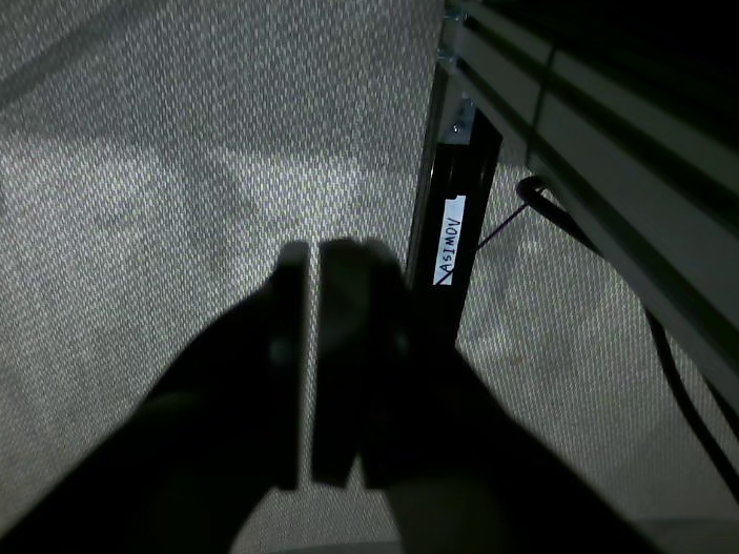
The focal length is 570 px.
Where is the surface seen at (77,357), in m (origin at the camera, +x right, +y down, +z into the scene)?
(-0.489, 0.136, 0.920)

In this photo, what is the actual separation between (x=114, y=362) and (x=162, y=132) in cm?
40.3

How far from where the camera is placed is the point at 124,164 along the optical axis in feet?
2.545

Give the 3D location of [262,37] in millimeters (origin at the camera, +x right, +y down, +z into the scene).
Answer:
(-132, -289, 711)

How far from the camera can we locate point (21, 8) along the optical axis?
0.688 m

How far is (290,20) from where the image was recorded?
2.310ft

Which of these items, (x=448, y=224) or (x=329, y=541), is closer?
(x=448, y=224)

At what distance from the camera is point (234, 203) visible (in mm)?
806

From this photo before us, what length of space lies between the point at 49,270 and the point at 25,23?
1.120 feet

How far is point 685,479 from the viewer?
1.055 metres

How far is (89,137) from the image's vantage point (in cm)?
75.9

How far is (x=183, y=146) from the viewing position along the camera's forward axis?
0.767 meters

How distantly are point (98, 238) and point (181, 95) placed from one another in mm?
251

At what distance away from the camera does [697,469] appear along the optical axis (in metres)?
1.041

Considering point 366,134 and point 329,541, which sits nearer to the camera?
point 366,134

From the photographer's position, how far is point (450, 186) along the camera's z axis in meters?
0.722

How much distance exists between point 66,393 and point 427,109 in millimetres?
757

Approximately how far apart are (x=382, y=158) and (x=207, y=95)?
0.783 ft

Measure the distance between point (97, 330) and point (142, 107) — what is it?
0.372 m

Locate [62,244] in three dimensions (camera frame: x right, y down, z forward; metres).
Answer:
(-0.455, -0.048, 0.827)
